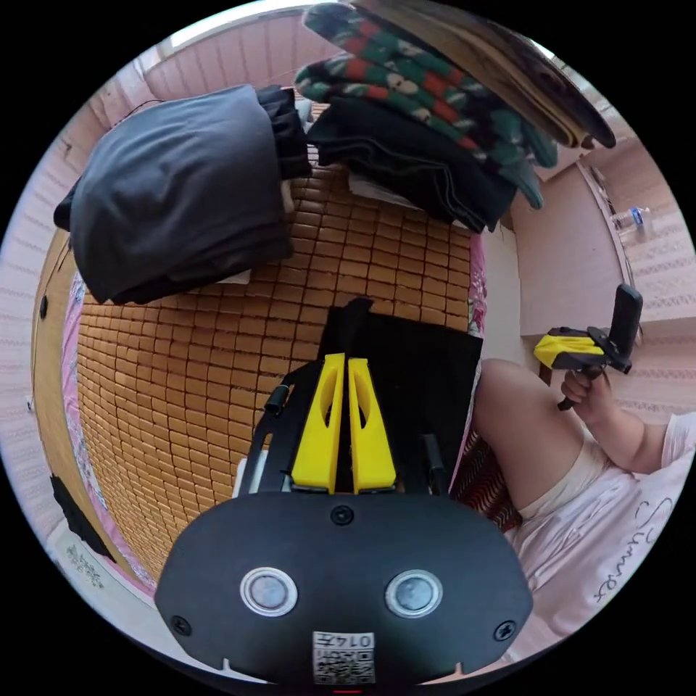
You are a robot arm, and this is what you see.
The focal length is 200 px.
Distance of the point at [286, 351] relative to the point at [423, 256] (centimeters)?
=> 28.6 cm
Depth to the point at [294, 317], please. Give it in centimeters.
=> 30.7 cm
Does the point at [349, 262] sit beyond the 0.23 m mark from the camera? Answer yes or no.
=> yes
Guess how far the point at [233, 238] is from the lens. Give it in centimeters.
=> 16.6 cm
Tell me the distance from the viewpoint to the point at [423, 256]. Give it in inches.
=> 12.8 in
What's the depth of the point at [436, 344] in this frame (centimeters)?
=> 32.1 cm
